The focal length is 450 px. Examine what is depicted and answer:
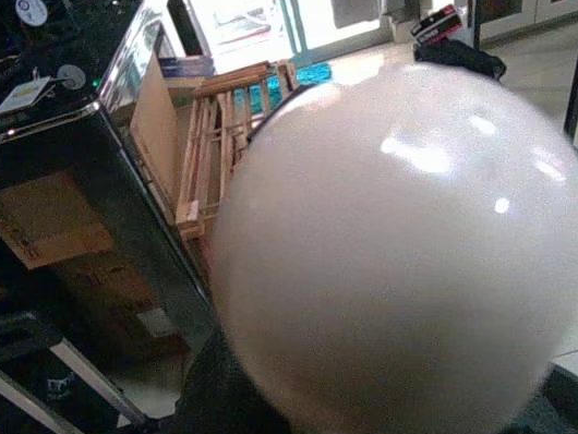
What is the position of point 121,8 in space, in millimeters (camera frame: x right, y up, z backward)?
(-308, 385, -835)

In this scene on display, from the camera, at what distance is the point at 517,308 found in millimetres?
48

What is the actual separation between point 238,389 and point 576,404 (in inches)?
24.73

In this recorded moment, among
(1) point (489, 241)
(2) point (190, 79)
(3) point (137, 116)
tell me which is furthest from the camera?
(2) point (190, 79)

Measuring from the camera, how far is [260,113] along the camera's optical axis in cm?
91.7

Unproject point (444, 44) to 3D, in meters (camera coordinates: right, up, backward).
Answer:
(0.440, 0.489, -1.251)

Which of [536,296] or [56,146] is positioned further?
[56,146]

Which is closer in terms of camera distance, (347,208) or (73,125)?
(347,208)

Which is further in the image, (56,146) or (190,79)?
(190,79)

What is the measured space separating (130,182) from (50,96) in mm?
137

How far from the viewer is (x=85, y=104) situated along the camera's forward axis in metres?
0.503

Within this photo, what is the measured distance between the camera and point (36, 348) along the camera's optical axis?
26.43 inches

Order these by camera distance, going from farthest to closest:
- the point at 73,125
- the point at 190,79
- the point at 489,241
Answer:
the point at 190,79 → the point at 73,125 → the point at 489,241

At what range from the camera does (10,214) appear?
67.5 cm

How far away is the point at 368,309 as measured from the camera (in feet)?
0.157

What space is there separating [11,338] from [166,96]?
0.525 meters

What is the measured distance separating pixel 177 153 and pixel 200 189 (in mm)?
176

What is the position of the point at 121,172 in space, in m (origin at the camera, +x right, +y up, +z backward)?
(-0.202, 0.053, -0.543)

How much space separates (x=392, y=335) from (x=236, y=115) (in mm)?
927

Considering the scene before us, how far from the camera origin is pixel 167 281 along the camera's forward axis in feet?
2.179

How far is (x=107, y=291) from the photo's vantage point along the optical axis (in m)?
0.864

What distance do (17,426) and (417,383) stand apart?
1075mm

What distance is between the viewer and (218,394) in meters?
0.064
